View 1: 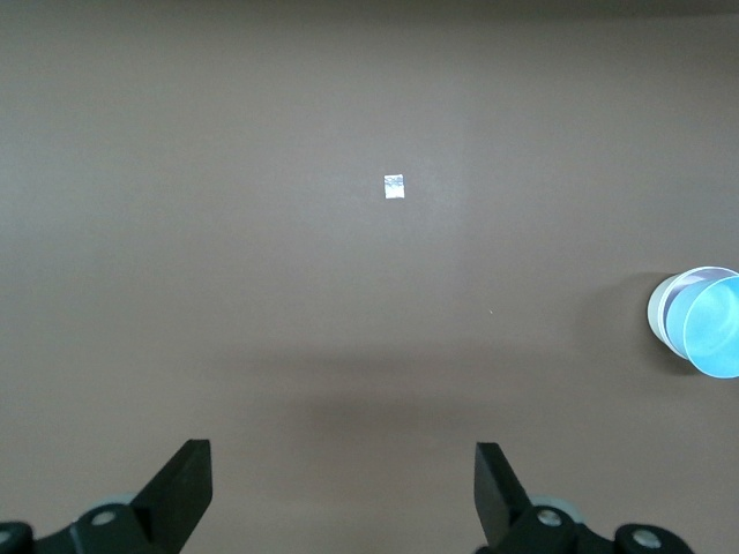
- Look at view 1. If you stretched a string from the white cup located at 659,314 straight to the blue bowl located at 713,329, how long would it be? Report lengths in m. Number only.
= 0.077
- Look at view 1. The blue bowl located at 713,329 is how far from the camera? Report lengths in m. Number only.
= 0.565
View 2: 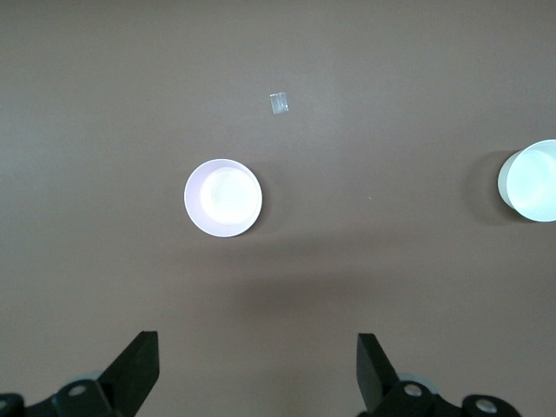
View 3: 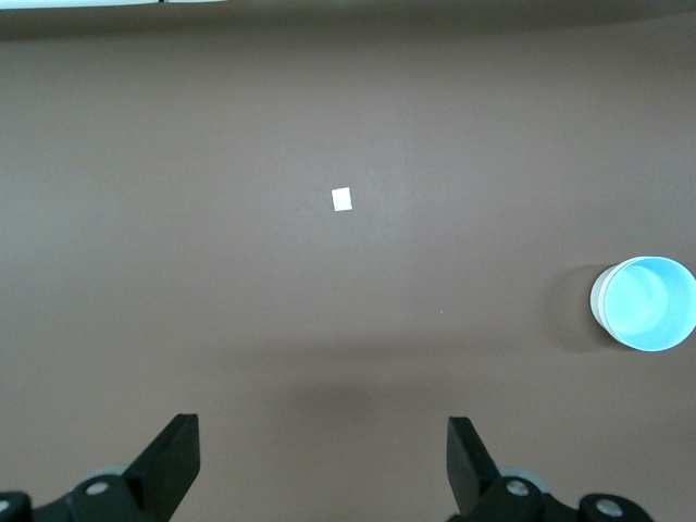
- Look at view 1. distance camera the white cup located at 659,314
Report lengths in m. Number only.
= 0.556
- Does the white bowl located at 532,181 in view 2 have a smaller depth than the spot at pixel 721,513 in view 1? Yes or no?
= yes
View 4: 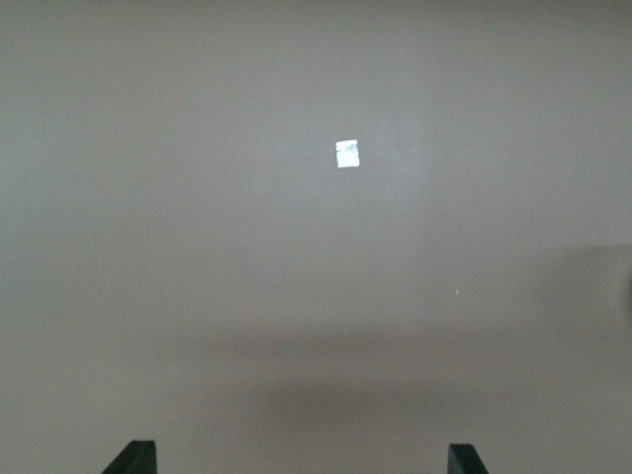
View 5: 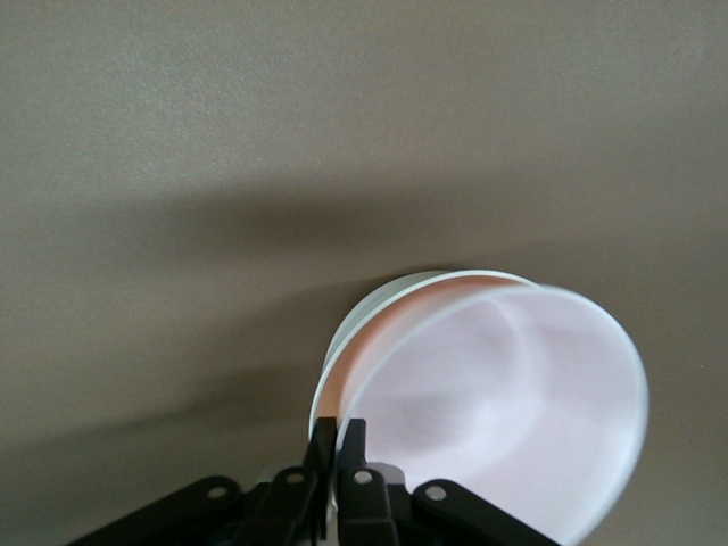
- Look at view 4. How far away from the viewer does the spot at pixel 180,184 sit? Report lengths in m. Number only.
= 0.605
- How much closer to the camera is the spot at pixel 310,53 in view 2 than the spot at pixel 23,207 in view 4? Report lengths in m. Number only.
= 0.103
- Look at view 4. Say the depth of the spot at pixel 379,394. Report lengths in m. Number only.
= 0.591
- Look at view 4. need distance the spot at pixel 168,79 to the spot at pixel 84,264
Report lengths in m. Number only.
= 0.247
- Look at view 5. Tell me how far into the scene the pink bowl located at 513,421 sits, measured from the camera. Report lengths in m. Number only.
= 0.206
